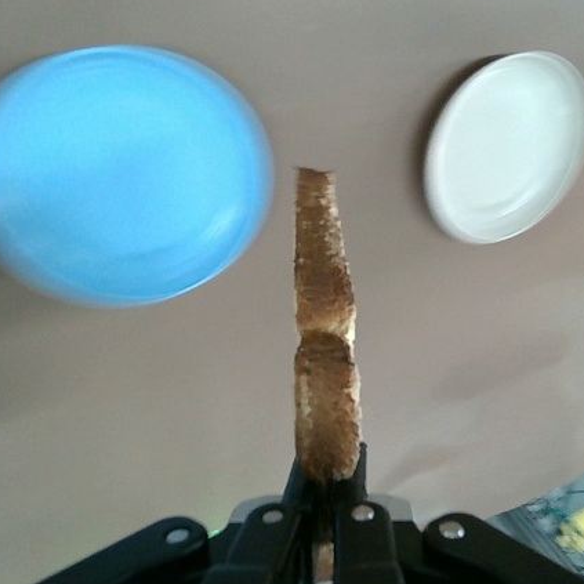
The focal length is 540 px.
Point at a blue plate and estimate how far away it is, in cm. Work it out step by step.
Position in the image: (115, 164)
Edge pixels: (113, 46), (113, 305)
Size in the image = 305 - 46 = 259 px
Physical size ≈ 19.9 cm
Depth = focal length · physical size / size in the image = 540 · 19.9 / 259 = 41.5 cm
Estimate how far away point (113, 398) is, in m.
0.50
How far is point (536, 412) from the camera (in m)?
0.85
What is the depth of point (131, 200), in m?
0.42
